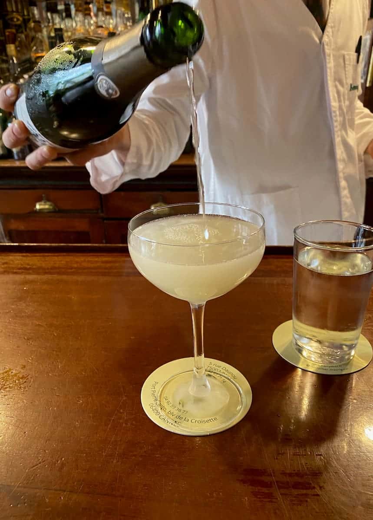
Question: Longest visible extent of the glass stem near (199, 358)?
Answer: About 3.0 inches

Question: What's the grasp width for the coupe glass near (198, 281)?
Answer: About 3.3 inches

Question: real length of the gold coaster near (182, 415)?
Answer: About 3.5 inches

